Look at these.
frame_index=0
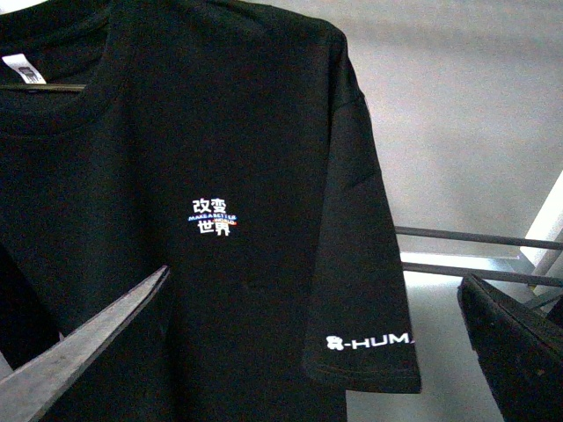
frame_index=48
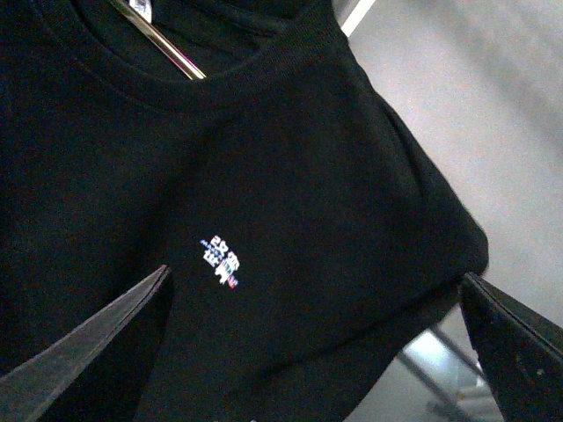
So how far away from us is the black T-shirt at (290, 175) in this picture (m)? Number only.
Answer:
0.212
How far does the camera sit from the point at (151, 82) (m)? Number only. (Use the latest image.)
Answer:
0.191
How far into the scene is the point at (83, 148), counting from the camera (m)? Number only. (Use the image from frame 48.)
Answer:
0.207
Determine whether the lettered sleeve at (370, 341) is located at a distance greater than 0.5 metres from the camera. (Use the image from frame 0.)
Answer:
No
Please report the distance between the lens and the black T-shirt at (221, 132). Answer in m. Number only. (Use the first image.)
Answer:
0.280
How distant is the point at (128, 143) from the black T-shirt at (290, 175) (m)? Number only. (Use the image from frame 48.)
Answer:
0.098
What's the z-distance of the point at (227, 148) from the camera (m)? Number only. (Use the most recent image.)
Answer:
0.211
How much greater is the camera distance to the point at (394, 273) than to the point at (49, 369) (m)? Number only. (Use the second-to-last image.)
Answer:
0.206
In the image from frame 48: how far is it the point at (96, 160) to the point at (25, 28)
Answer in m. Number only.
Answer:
0.075
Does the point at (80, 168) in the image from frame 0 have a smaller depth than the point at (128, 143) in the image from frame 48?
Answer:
No
